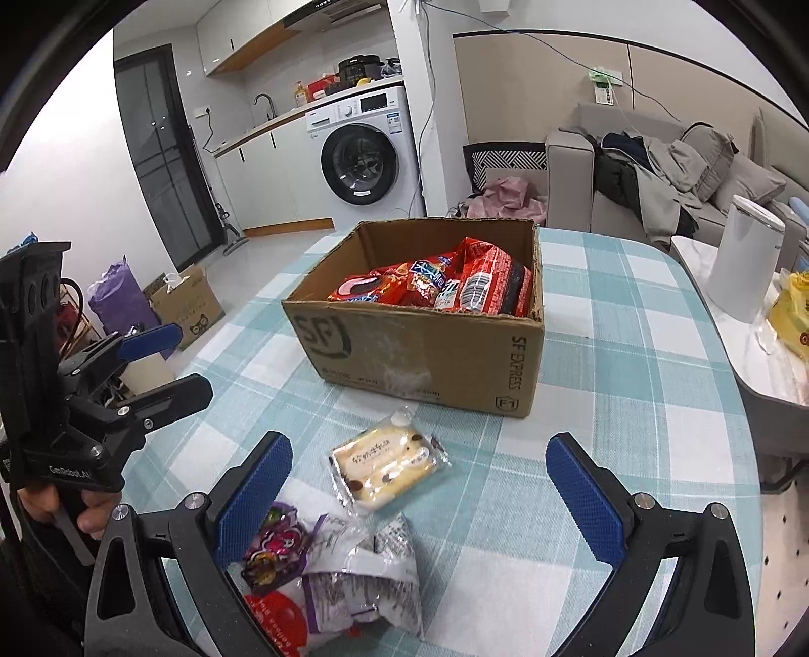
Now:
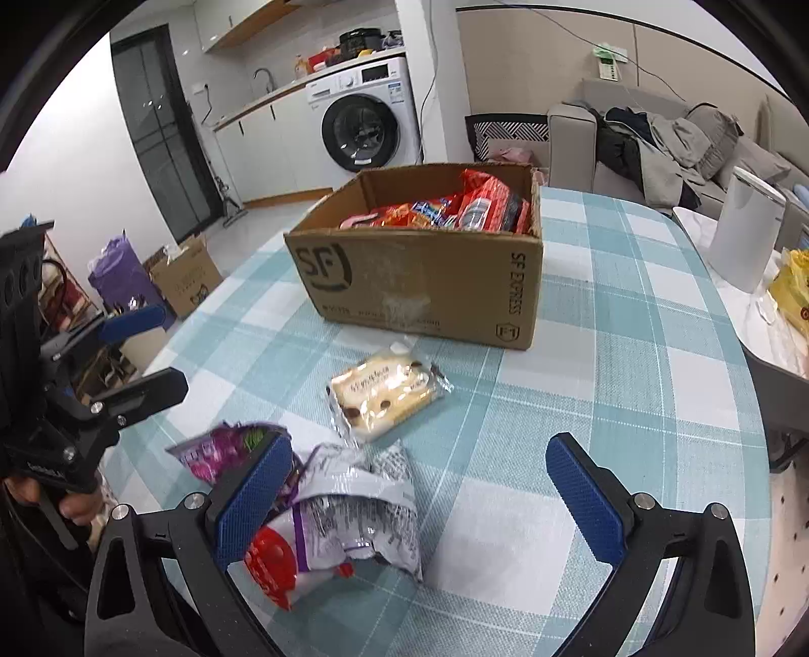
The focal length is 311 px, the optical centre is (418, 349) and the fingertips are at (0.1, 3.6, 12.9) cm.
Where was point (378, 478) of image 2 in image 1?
[382, 556]
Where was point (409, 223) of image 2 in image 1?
[409, 286]
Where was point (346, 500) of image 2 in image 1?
[352, 576]
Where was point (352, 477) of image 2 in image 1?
[358, 556]
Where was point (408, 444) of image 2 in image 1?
[409, 515]
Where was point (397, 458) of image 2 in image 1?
[399, 534]
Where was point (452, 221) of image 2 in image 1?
[452, 288]
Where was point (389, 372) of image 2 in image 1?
[390, 445]
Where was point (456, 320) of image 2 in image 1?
[456, 393]
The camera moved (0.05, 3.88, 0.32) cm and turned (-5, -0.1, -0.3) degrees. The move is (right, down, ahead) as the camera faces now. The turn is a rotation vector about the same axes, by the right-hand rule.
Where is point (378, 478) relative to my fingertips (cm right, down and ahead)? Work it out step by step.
Match in image 1: (382, 556)
Lens distortion: too large to triangulate
Estimated depth: about 15.8 cm
Right of the camera: about -2.2 cm
Down from the camera: about 7.0 cm
Offset = (right, down, depth) - fingertips = (-2.2, 7.0, 15.8) - (0.1, 3.6, 12.9) = (-2.3, 3.4, 2.9) cm
Would the fingertips close on that exact spot? no
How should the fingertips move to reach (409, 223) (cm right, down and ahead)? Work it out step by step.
Match in image 1: (409, 286)
Lens distortion: too large to triangulate
Estimated depth: about 28.6 cm
Right of the camera: about -0.8 cm
Down from the camera: about -12.4 cm
Offset = (right, down, depth) - fingertips = (-0.8, -12.4, 28.6) - (0.1, 3.6, 12.9) = (-0.9, -16.0, 15.7) cm
Would the fingertips close on that exact spot? no
